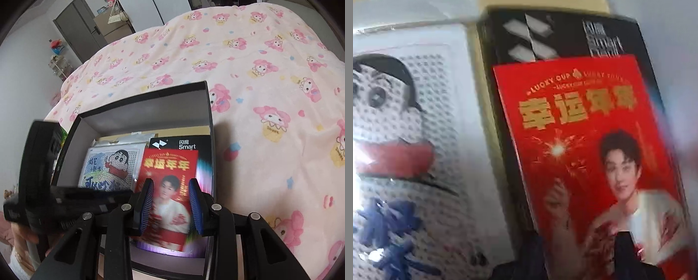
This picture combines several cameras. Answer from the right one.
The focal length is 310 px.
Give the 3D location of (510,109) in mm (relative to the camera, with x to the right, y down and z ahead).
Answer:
(-7, -13, 134)

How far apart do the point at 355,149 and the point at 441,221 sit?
1.80 inches

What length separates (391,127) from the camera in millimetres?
114

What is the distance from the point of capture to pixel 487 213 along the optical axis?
12.3cm

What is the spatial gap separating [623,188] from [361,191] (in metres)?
0.12

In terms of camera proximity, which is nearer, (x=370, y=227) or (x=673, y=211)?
(x=370, y=227)

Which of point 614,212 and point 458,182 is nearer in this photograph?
point 458,182

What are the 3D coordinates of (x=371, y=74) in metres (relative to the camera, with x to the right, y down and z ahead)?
(-0.066, -0.028, 0.114)

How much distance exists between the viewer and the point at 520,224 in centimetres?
12.8

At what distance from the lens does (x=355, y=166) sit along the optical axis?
0.11m

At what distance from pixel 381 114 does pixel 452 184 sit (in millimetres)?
41

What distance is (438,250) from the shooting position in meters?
0.11

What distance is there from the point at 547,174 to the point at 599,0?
136 mm

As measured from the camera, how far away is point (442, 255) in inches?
4.44

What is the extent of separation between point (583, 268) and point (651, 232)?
1.83 inches

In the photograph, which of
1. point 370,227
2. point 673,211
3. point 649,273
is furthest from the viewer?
point 673,211

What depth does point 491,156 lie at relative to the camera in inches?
5.09

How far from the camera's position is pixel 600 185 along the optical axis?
14.3cm

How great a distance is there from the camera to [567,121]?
14.3 centimetres

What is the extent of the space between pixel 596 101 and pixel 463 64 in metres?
0.07

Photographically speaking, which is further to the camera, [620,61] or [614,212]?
[620,61]

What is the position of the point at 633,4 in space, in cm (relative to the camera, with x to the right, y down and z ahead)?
(7.0, -9.5, 18.4)

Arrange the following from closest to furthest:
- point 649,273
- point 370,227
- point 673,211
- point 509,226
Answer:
point 649,273 → point 370,227 → point 509,226 → point 673,211
